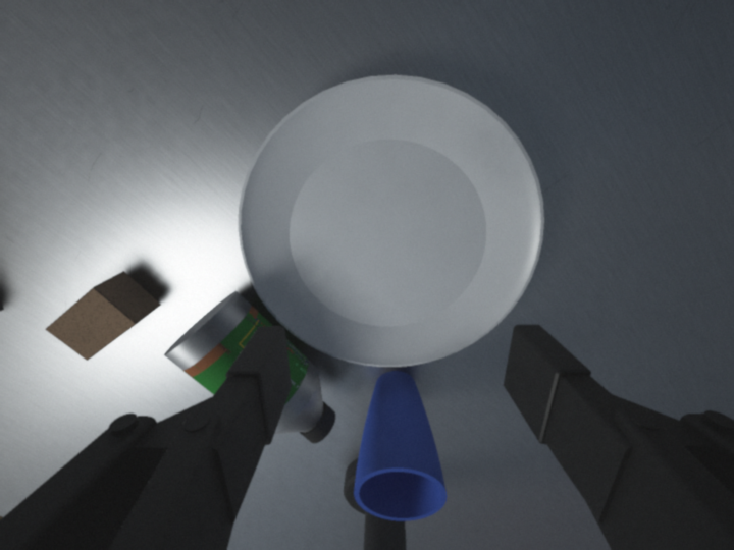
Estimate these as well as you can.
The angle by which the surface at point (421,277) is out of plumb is 90 deg.
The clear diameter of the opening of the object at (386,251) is 7.5 inches.
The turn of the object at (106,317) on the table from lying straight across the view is 35 deg.
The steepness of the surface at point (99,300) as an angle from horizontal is 1 deg.
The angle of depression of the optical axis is 64 deg.
